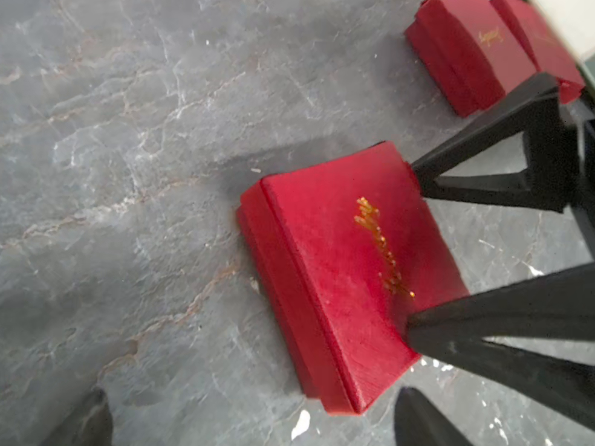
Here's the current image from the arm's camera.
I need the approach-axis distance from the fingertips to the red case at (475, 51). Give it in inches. 9.3 inches
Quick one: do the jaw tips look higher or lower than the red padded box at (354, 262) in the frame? lower
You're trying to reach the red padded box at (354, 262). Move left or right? right
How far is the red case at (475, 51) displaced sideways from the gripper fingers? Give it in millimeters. right by 162 millimeters
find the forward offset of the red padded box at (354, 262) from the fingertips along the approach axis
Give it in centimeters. 6.7 centimeters
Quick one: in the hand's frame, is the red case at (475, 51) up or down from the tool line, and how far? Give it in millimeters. up by 28 millimeters
